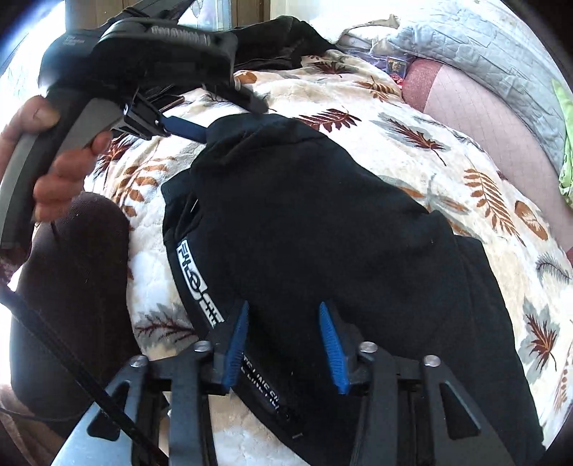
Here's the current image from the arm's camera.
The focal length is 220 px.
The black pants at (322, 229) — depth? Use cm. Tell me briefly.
The black pants at (322, 229) sits about 14.1 cm away.
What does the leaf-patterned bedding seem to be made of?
It seems to be made of soft woven fabric.
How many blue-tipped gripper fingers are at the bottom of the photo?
Two fingers
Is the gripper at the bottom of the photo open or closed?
Open
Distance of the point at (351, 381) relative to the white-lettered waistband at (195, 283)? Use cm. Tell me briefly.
About 11.2 cm, straight-line.
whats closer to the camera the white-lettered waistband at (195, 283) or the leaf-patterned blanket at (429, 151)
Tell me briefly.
Going with the white-lettered waistband.
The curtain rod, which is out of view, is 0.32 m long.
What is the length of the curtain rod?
0.32 m
